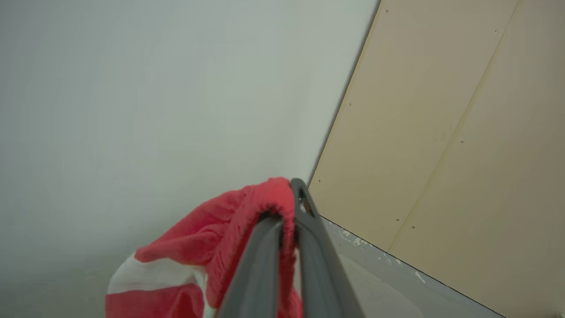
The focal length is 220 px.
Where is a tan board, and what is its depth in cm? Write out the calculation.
Position in the image: (434, 36)
Opposite edges: (353, 77), (455, 127)
Span in the image = sqrt((455 - 353)^2 + (127 - 77)^2) = 114 px
Actual span: about 54.5 cm
Depth = focal length * actual span / span in the image = 220 * 54.5 / 114 = 105.2 cm
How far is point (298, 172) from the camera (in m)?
1.21
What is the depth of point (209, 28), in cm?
46.3
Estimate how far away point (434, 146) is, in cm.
102.1
